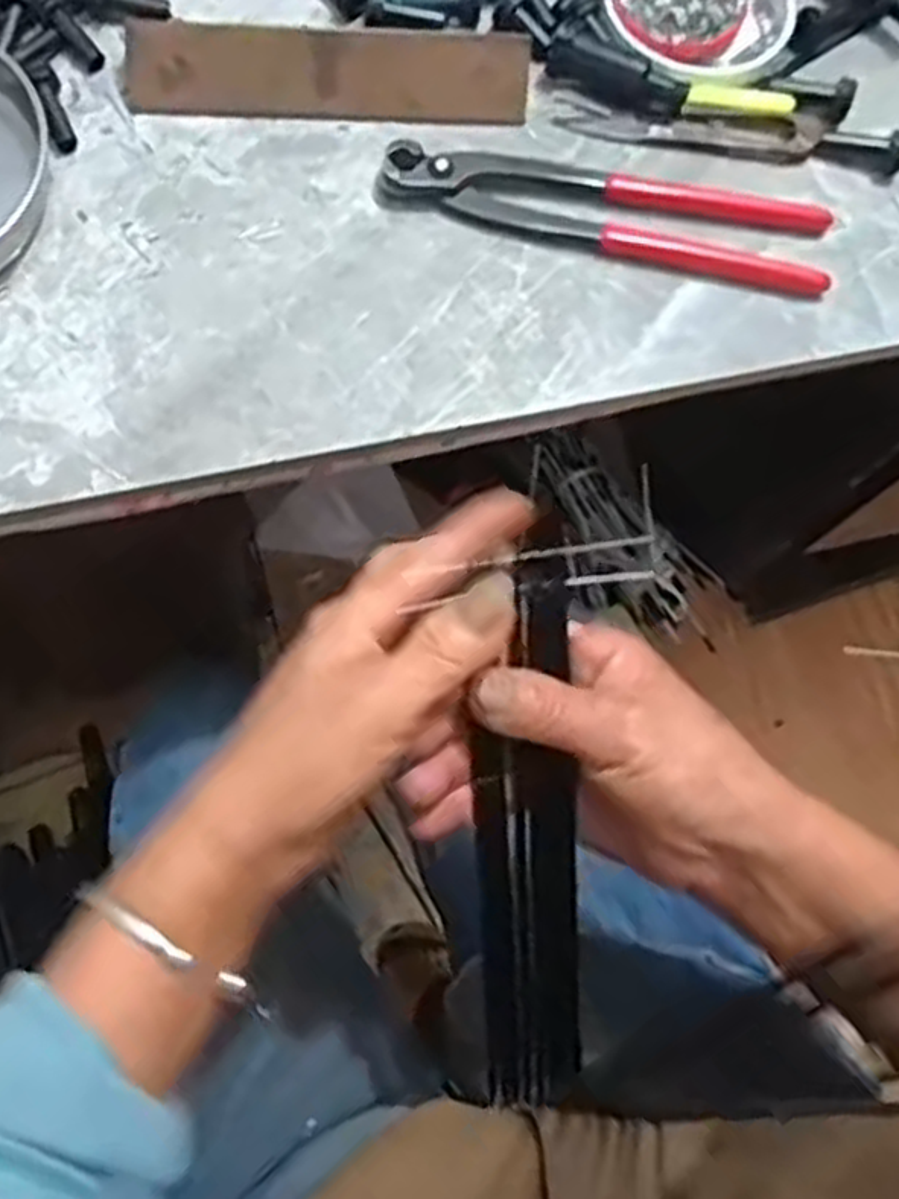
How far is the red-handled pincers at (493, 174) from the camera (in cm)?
45.6
